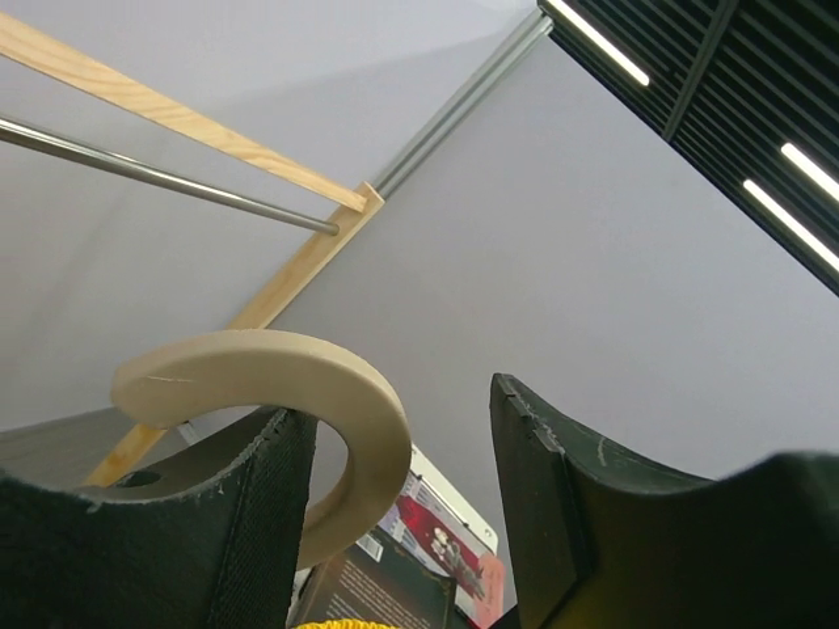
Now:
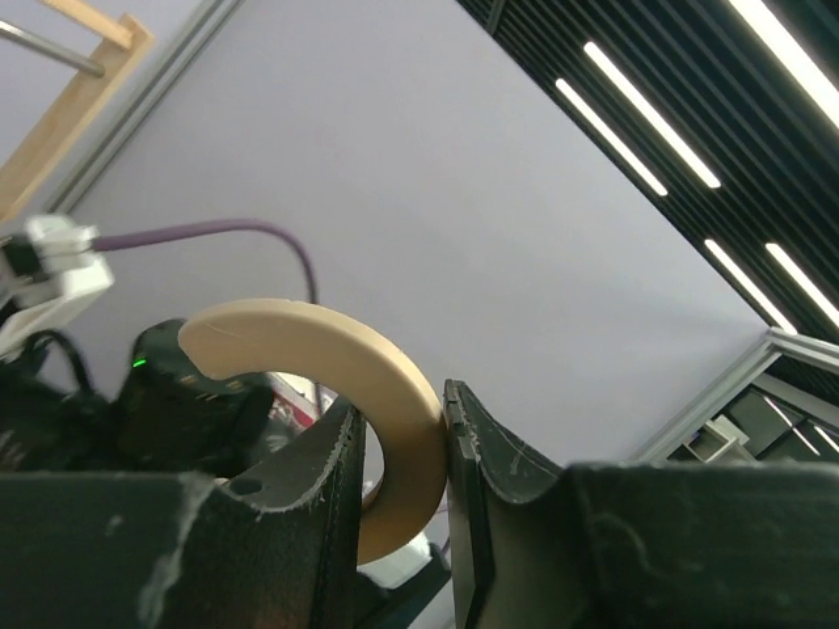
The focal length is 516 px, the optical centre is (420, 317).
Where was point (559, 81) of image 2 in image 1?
[746, 182]
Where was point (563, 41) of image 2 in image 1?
[756, 145]
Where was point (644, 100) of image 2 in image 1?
out of view
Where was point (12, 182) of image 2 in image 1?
[249, 321]
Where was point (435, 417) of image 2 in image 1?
moved
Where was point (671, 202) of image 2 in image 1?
out of view
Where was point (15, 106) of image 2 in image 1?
[254, 236]
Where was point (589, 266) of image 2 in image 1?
[812, 420]
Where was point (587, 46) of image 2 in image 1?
[785, 147]
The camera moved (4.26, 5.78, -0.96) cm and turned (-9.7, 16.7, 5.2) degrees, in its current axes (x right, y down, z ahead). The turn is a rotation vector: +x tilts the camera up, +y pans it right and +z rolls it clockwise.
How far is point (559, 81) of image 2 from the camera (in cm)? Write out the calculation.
Same point in image 1: (746, 182)
Lens distortion: small
Corrected for the turn = (746, 182) rotated by (9.7, -16.7, -5.2) degrees = (561, 85)
Parallax in y = 85 - 81 = 4 px, too small to triangulate
Estimated depth ~ 394.2 cm
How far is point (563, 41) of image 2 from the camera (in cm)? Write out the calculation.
Same point in image 1: (756, 145)
Lens distortion: small
Corrected for the turn = (756, 145) rotated by (9.7, -16.7, -5.2) degrees = (568, 49)
Parallax in y = 49 - 41 = 8 px, too small to triangulate
Estimated depth ~ 344.0 cm
